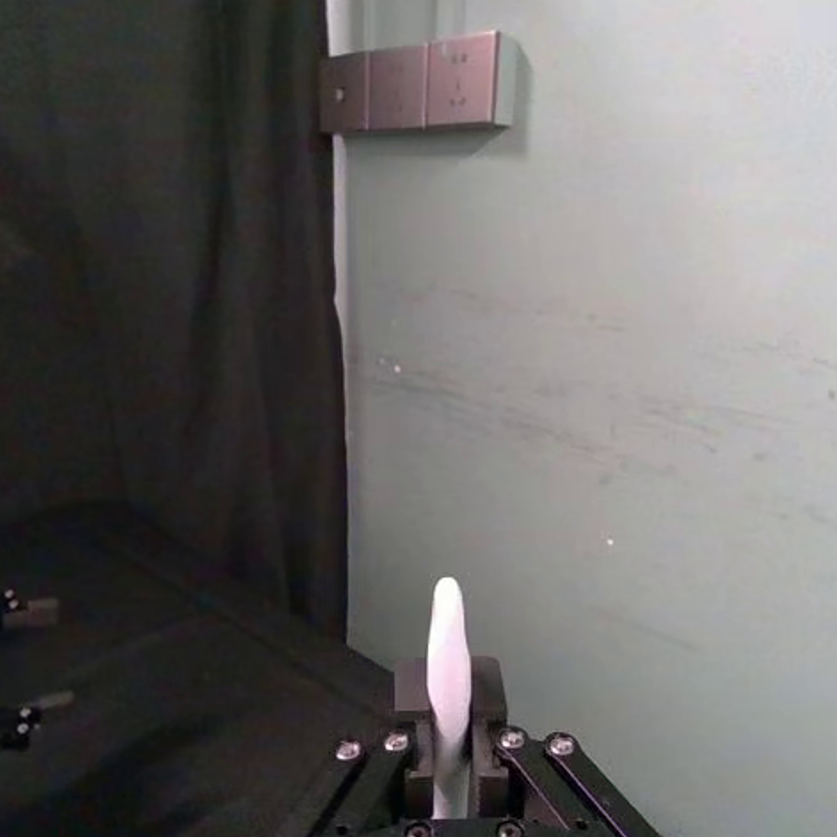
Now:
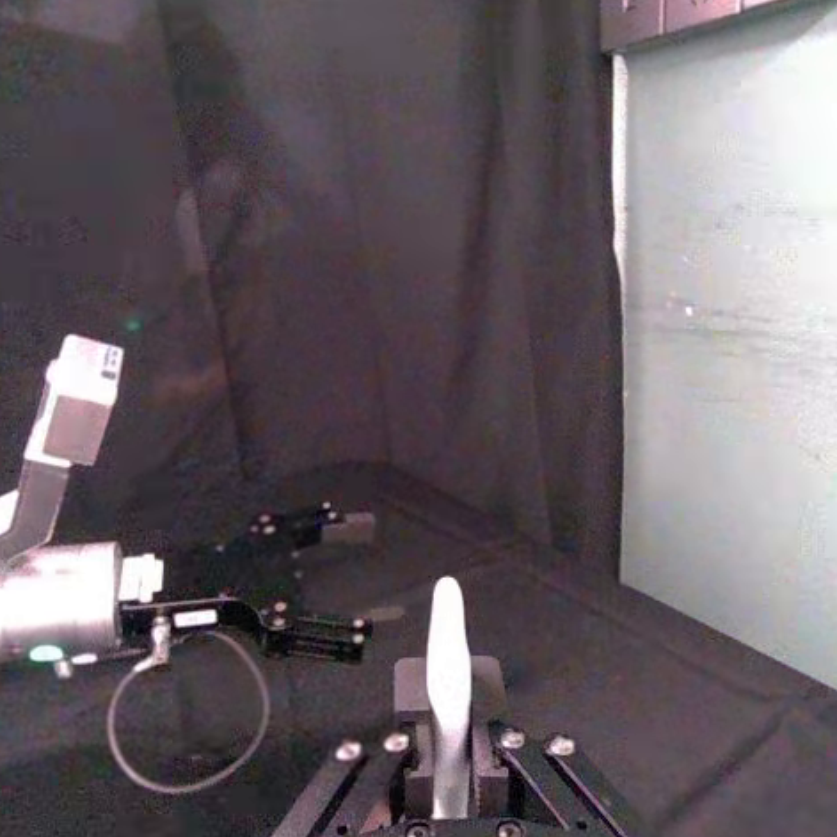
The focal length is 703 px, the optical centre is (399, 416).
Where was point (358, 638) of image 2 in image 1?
[22, 728]
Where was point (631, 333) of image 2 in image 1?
[354, 382]
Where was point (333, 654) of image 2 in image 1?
[1, 744]
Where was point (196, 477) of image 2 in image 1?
out of view
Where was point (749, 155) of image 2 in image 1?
[439, 243]
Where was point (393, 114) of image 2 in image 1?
[119, 173]
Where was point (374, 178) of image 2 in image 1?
[99, 233]
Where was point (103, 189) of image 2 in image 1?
out of view
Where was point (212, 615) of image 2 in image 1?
out of view
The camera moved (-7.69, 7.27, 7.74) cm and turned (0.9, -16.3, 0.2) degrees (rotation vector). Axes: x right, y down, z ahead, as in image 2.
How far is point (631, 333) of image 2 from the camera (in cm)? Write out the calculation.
Same point in image 1: (354, 382)
Lens distortion: small
With the camera's turn undone = (354, 382) rotated by (-0.9, 16.3, -0.2) degrees = (556, 392)
Parallax in x = 556 - 631 = -75 px
Pixels from centre = 556 - 399 = 157 px
Depth = (focal length × move right - pixels from centre × move ahead) / parallax = (703 × (-7.69) - 157 × 7.74) / (-75) = (-5406.07 - 1215.18) / (-75) = -6621.25 / (-75) = 88.3 cm
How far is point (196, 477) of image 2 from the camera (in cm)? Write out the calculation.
Same point in image 1: out of view, so can't triangulate
Estimated depth ≈ 82.2 cm
